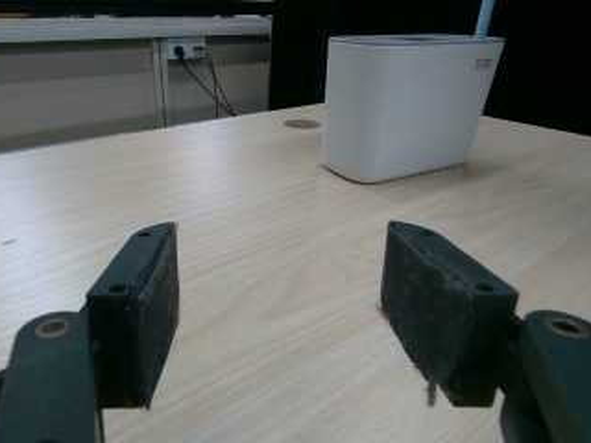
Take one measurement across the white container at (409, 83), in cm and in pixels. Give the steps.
Real size: about 14.5 cm
Edges: (325, 108), (482, 108)
Apparent size = 482 - 325 = 157 px
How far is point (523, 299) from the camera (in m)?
0.212
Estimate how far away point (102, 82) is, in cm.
148.7
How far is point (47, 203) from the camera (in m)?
0.301
